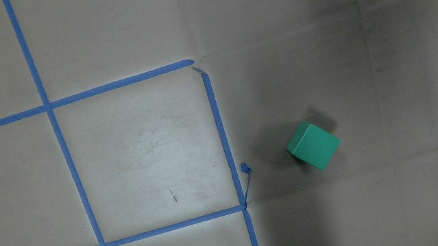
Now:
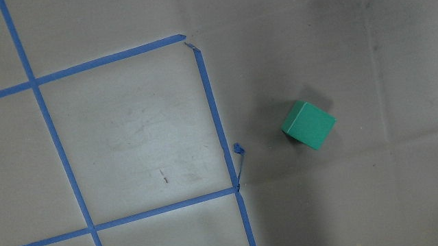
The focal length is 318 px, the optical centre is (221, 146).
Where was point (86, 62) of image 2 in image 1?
[98, 86]
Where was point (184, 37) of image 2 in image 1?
[192, 62]
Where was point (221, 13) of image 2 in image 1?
[228, 38]
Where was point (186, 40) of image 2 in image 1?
[194, 64]
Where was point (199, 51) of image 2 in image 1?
[207, 75]
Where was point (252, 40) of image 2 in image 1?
[258, 64]
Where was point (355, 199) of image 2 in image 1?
[360, 216]
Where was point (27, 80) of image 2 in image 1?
[42, 104]
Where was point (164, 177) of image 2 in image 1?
[173, 195]
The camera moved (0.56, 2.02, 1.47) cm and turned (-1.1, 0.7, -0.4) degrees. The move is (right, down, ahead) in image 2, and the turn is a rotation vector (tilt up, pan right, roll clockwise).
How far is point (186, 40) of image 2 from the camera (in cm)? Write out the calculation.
Same point in image 1: (194, 64)
Lens distortion: small
With the camera's turn undone = (194, 64) rotated by (1.1, -0.7, 0.4) degrees = (191, 57)
Shift in y = 57 - 40 = 17 px
Pixels from centre = 57 - 146 = -89 px
Depth = (focal length * move down - pixels from centre * move ahead) / shift = (318 * 2.02 - (-89) * 1.47) / 17 = (642.36 - (-130.83)) / 17 = 773.19 / 17 = 45.5 cm
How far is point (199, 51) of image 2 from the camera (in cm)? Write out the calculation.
Same point in image 1: (207, 75)
Lens distortion: small
With the camera's turn undone = (207, 75) rotated by (1.1, -0.7, 0.4) degrees = (204, 68)
Shift in y = 68 - 51 = 17 px
Pixels from centre = 68 - 146 = -78 px
Depth = (focal length * move down - pixels from centre * move ahead) / shift = (318 * 2.02 - (-78) * 1.47) / 17 = (642.36 - (-114.66)) / 17 = 757.02 / 17 = 44.5 cm
